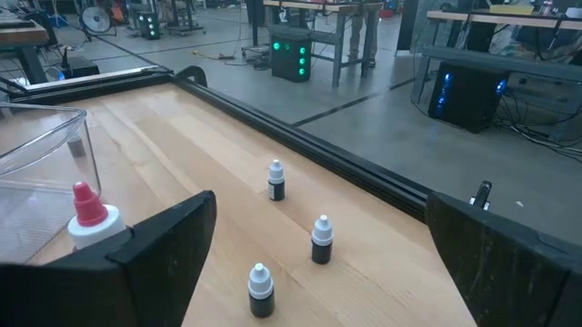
the black rail at (300, 144) or the red-capped bottle at (88, 218) nearer camera:
red-capped bottle
estimated depth of the spot at pixel (280, 158) (inches):
16.0
farther one between the spot at pixel (107, 161) and the spot at pixel (122, 54):
spot at pixel (122, 54)
the spot at pixel (215, 74) z distance from camera (inches):
119.1
shallower of the spot at pixel (308, 242) and the spot at pixel (469, 106):
spot at pixel (308, 242)
measured distance the red-capped bottle at (88, 218) to the black rail at (300, 144) (inches):
11.2
